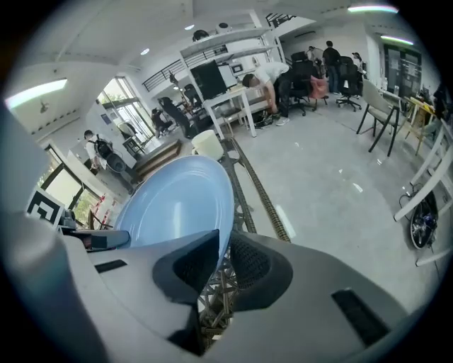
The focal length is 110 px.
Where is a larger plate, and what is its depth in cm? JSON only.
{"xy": [177, 206], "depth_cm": 16.7}
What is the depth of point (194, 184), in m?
0.165
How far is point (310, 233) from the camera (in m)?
0.628
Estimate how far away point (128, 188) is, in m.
2.182
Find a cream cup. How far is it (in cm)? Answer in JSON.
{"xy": [207, 144], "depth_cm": 32.6}
